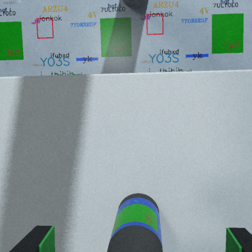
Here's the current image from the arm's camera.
Q1. Are the camera and the spot at pixel (62,101) separated by more than 25 centimetres? (yes/no)
A1. yes

Q2. Depth of the bottle at (136,226) from the viewer, in cm? Leave out the unit.
A2. 26.4

Q3. What distance separates the spot at pixel (164,6) from the bottle at (136,226), in cm? Leave out the unit.
A3. 85.6

Q4. Estimate depth: the spot at pixel (46,102). Answer in cm. Leave out the unit.
A4. 34.8

Q5. camera to the spot at pixel (164,6) distance pls
Answer in cm. Leave out the unit.
A5. 96.9

Q6. what is distance of the spot at pixel (120,213) to the camera
Answer in cm. Leave out the unit.
A6. 31.3

Q7. What is the depth value of the spot at pixel (152,172), in cm? Leave out the unit.
A7. 34.7

Q8. If I'm looking through this camera, how far away is the spot at pixel (82,211), in cm? Leave out the unit.
A8. 35.8

